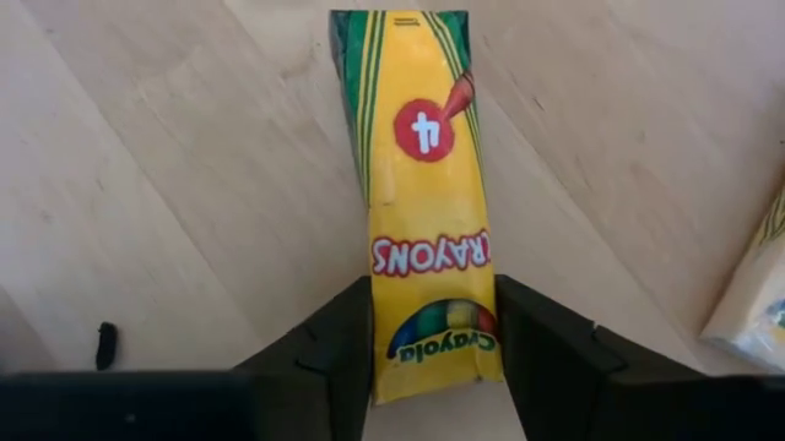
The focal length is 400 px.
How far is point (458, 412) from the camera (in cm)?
10.4
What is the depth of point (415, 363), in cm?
8.6
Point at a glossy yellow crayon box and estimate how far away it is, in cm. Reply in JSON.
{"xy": [399, 48], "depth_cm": 9.1}
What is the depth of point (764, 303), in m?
0.100
